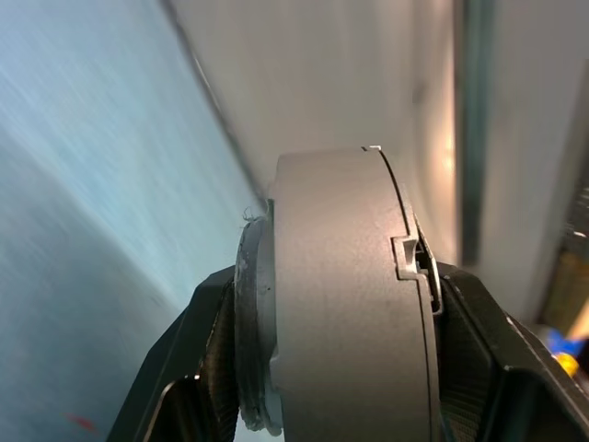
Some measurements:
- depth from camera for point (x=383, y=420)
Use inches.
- Estimated at 2.5 in.
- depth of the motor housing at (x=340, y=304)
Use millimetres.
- 66 mm or so.
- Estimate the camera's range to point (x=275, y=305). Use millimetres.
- I'd estimate 74 mm.
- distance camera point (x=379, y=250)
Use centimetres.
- I'd say 7.0 cm.
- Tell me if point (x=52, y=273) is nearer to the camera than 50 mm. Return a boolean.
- False
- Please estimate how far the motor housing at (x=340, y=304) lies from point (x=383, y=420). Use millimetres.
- approx 21 mm
